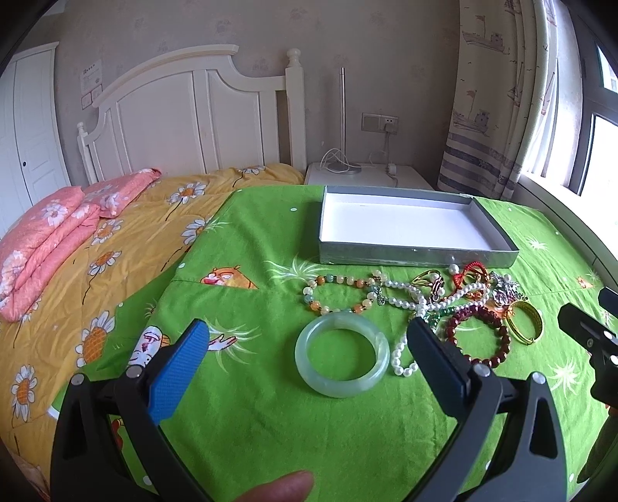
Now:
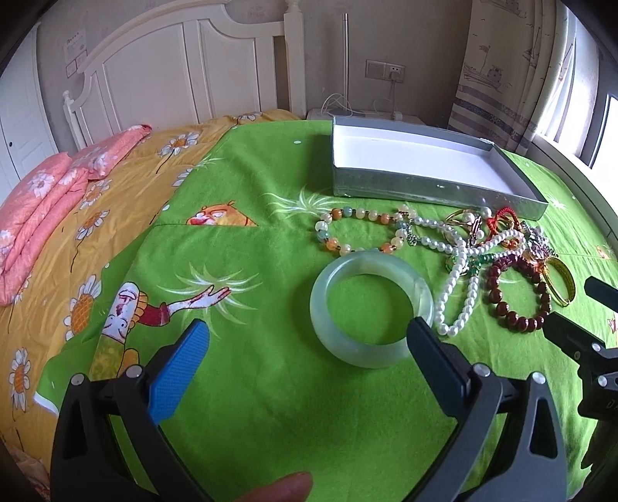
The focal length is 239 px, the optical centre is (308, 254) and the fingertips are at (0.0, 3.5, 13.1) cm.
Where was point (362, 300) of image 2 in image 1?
[336, 348]
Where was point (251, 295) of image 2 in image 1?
[252, 343]
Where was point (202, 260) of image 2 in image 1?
[214, 314]
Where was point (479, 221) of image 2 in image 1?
[440, 280]
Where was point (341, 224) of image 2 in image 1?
[324, 288]
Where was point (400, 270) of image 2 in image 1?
[365, 326]
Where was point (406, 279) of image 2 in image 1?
[369, 333]
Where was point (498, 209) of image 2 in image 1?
[466, 265]
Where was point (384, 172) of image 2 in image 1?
[362, 244]
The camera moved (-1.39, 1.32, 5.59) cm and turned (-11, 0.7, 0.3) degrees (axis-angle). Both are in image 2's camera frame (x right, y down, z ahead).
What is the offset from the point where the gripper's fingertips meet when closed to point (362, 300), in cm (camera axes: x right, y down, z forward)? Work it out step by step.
Match in image 1: (336, 348)
Lens distortion: small
Corrected for the turn = (336, 348) rotated by (11, -0.7, -0.3) degrees = (332, 298)
Disparity in x = 332 - 362 = -30 px
Pixels from centre = 332 - 308 = 24 px
Depth = (focal length * move right - pixels from centre * move ahead) / disparity = (239 * (-1.39) - 24 * 5.59) / (-30) = (-332.21 - 134.16) / (-30) = -466.37 / (-30) = 15.5 cm
Right of the camera ≈ 3.6 cm
Down from the camera ≈ 3.1 cm
From the fingertips = (right, down, depth) - fingertips = (3.6, 3.1, 15.5) - (0.0, 3.5, 13.1) = (3.6, -0.4, 2.4) cm
Between the fingers? no
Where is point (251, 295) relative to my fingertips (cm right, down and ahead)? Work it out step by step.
Match in image 1: (252, 343)
Lens distortion: small
Corrected for the turn = (252, 343) rotated by (11, -0.7, -0.3) degrees = (252, 294)
Disparity in x = 252 - 251 = 1 px, too small to triangulate
Estimated depth ≈ 16.1 cm
Right of the camera ≈ -4.0 cm
Down from the camera ≈ 2.8 cm
From the fingertips = (right, down, depth) - fingertips = (-4.0, 2.8, 16.1) - (0.0, 3.5, 13.1) = (-4.0, -0.7, 3.0) cm
Between the fingers? no
